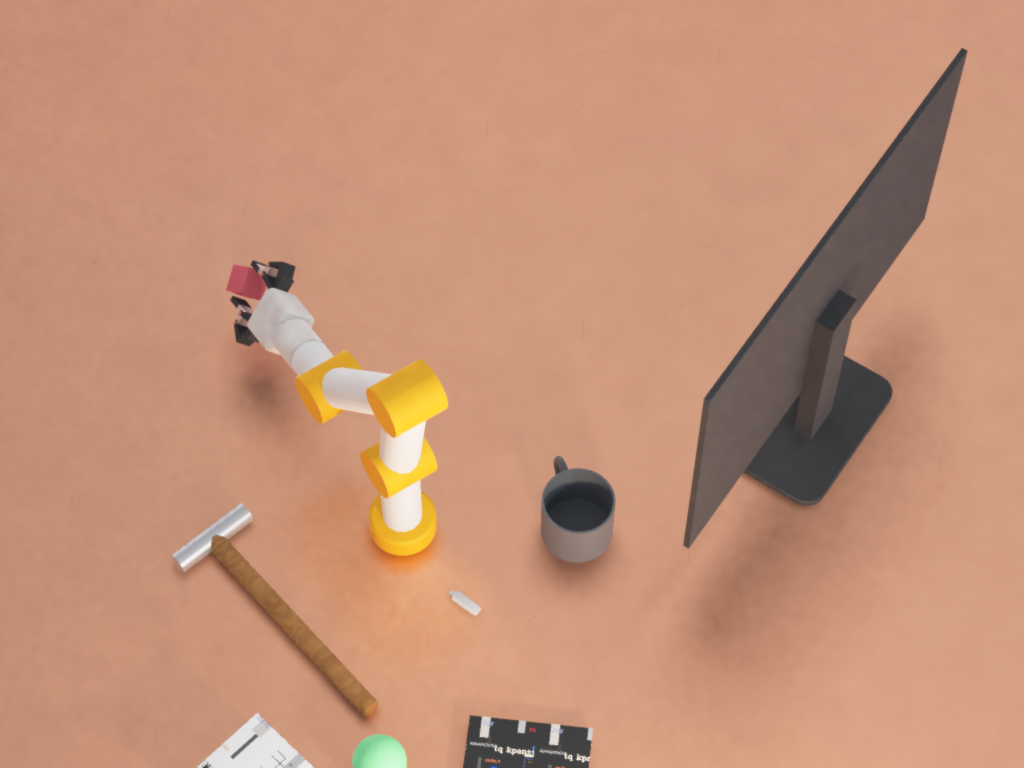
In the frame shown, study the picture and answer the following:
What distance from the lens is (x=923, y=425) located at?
331.8 centimetres

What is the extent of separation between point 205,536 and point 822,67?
111.3 cm

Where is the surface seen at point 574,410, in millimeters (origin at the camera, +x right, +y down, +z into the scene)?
(81, 34, 3327)

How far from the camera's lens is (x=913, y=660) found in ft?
10.339

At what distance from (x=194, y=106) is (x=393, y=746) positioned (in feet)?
3.351

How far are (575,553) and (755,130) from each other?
0.714 m

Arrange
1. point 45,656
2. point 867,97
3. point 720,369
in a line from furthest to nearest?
point 867,97 > point 720,369 > point 45,656

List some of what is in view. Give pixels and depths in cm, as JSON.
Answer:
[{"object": "hammer", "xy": [271, 601], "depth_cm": 315.9}, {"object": "mug", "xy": [577, 513], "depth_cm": 324.7}]

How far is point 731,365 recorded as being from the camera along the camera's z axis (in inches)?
111.05

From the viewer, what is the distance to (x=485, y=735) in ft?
10.094

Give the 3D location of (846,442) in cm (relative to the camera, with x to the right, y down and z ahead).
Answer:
(42.9, 7.5, 329.3)

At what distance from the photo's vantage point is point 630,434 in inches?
130.28

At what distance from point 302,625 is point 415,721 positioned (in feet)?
0.602

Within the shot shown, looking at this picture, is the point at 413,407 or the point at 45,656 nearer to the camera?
the point at 413,407

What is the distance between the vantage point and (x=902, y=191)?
3131mm

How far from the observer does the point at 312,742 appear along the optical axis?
309.3 centimetres

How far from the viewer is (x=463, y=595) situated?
10.445ft

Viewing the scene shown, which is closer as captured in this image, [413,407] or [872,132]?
[413,407]
